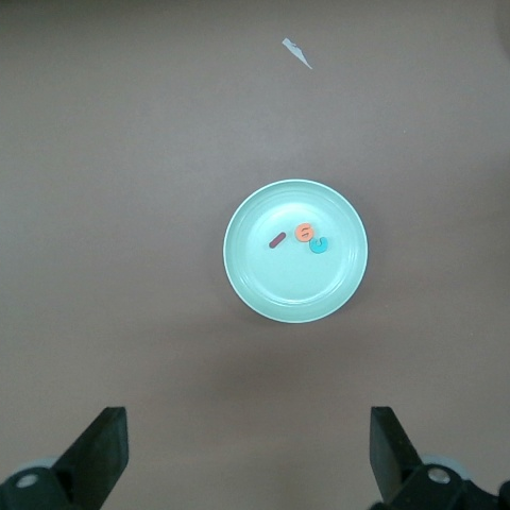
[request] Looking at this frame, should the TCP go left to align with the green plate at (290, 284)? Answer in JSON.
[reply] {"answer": false}
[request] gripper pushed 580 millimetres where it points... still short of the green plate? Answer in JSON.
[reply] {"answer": false}
